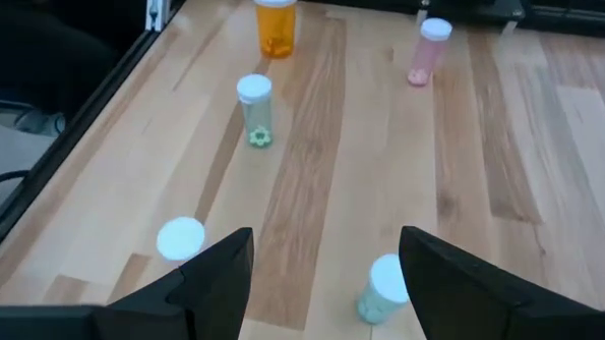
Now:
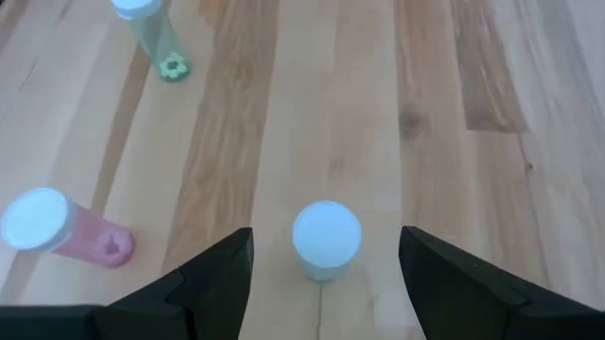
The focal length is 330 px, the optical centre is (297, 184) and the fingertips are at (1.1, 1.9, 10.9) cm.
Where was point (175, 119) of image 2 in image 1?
[258, 177]
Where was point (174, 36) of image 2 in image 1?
[270, 115]
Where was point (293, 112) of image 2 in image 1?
[352, 185]
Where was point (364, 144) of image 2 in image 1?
[408, 216]
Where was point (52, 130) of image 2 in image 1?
[160, 174]
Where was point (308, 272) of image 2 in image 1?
[361, 314]
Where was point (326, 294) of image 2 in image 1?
[375, 334]
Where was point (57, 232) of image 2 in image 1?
[196, 251]
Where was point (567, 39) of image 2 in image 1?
[571, 154]
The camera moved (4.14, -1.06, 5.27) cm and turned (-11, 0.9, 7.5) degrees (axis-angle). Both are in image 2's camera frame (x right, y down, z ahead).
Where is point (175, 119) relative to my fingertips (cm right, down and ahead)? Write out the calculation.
Match in image 1: (258, 177)
Lens distortion: small
Corrected for the turn = (258, 177) rotated by (11, -0.9, -7.5) degrees = (247, 118)
Disparity in x = 247 - 175 = 72 px
Pixels from centre = 247 - 297 = -50 px
Depth = (focal length × move right - pixels from centre × move ahead) / disparity = (330 × 4.14 - (-50) × 5.27) / 72 = (1366.2 - (-263.5)) / 72 = 1629.7 / 72 = 22.6 cm
Right of the camera = (x - centre x) × depth / focal length = (175 - 297) × 22.6 / 330 = -8.4 cm
Down from the camera = (y - centre y) × depth / focal length = (119 - 184) × 22.6 / 330 = -4.5 cm
From the fingertips = (right, down, depth) - fingertips = (-8.4, -4.5, 22.6) - (1.1, 1.9, 10.9) = (-9.5, -6.4, 11.7) cm
Between the fingers? no
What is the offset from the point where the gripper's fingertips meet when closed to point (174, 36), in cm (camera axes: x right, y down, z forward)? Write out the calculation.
Match in image 1: (270, 115)
Lens distortion: small
Corrected for the turn = (270, 115) rotated by (11, -0.9, -7.5) degrees = (249, 50)
Disparity in x = 249 - 174 = 75 px
Pixels from centre = 249 - 297 = -48 px
Depth = (focal length × move right - pixels from centre × move ahead) / disparity = (330 × 4.14 - (-48) × 5.27) / 75 = (1366.2 - (-252.96)) / 75 = 1619.16 / 75 = 21.6 cm
Right of the camera ≈ -8.2 cm
Down from the camera ≈ -9.8 cm
From the fingertips = (right, down, depth) - fingertips = (-8.2, -9.8, 21.6) - (1.1, 1.9, 10.9) = (-9.3, -11.7, 10.7) cm
Between the fingers? no
